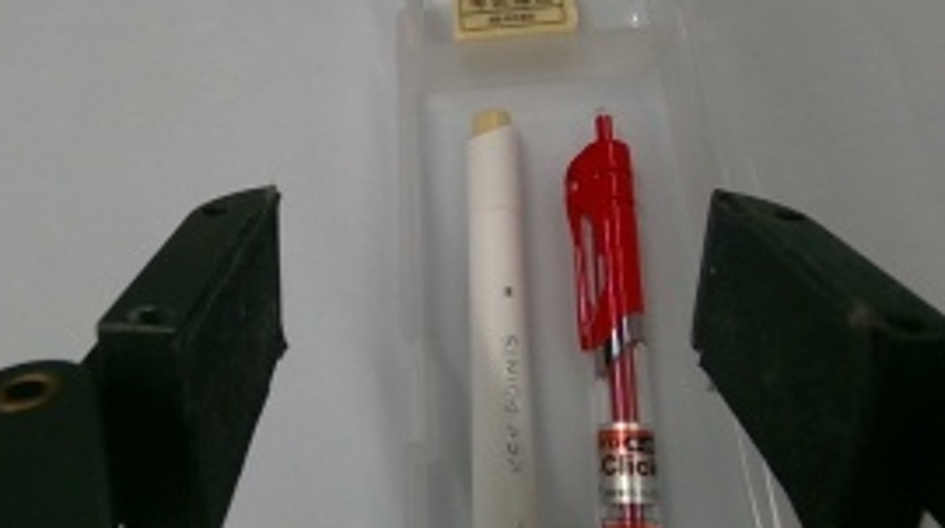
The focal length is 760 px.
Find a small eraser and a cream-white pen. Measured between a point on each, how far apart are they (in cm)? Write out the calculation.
Small eraser: pixel (516, 1), depth ≈ 20.5 cm
Cream-white pen: pixel (505, 330), depth ≈ 16.8 cm
Offset in the image plane ≈ 8.2 cm
Depth offset = 20.5 - 16.8 = 3.7 cm
Straight-line distance = √(offset in the image plane² + depth offset²) = √(8.2² + 3.7²) = 9.0 cm
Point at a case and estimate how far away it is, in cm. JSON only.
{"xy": [435, 201], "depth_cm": 19.4}
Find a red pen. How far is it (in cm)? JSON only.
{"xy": [610, 344], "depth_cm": 16.3}
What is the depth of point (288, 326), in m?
0.184
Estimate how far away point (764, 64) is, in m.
0.186
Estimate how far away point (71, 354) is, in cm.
18.8
